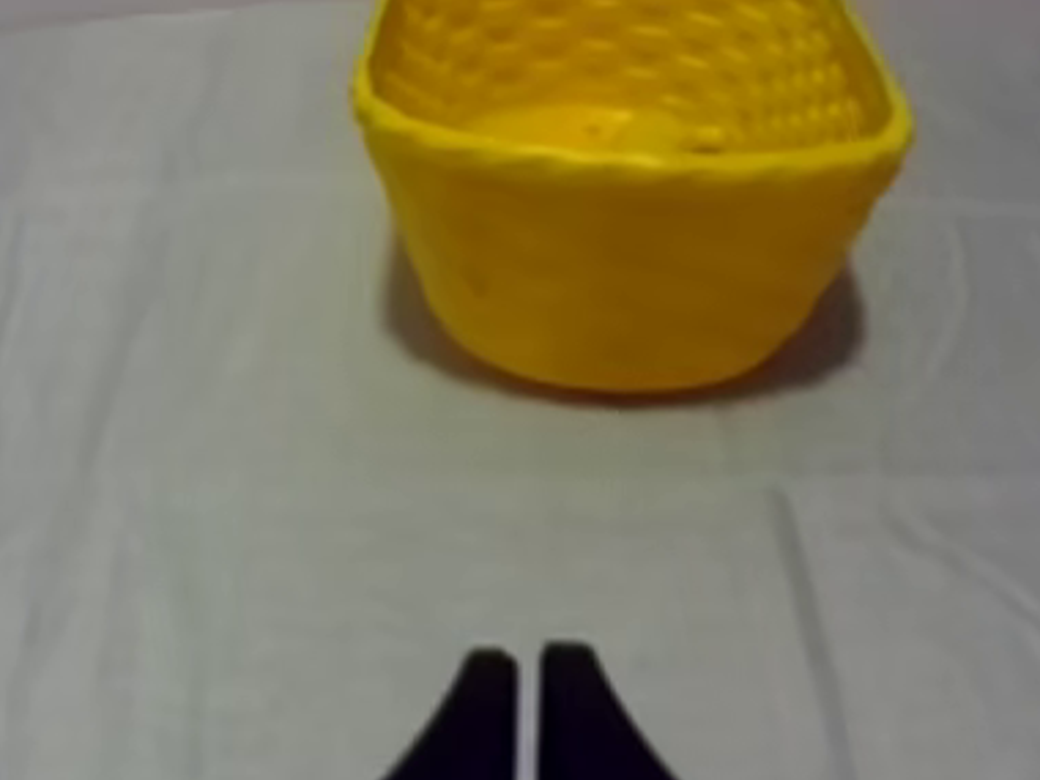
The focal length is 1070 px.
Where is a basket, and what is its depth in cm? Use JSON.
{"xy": [628, 201], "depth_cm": 28.2}
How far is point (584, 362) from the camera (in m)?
0.34
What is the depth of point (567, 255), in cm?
30.2
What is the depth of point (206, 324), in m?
0.38
